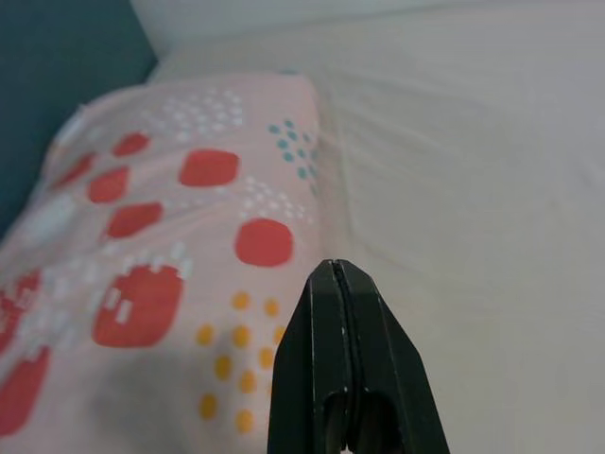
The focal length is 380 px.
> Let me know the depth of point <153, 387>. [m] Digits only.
0.252
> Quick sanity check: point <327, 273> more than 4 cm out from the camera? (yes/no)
Yes
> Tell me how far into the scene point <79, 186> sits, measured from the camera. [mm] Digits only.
372
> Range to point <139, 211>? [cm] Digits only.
34.5
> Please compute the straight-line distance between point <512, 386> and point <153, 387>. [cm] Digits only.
28.1
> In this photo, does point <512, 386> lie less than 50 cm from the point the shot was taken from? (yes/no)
Yes
